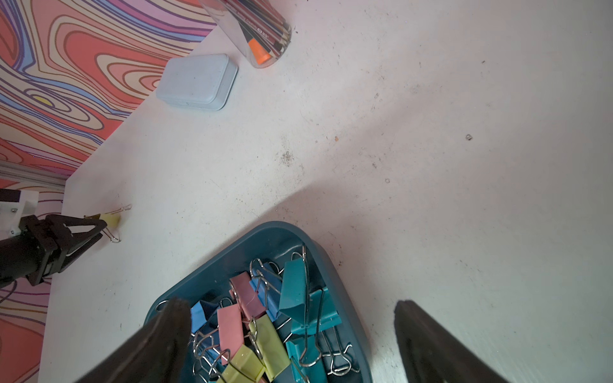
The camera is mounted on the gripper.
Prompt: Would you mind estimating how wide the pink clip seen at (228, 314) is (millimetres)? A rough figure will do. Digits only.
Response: 28

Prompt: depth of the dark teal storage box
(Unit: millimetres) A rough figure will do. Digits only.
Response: 234

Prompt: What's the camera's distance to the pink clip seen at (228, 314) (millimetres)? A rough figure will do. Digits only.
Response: 250

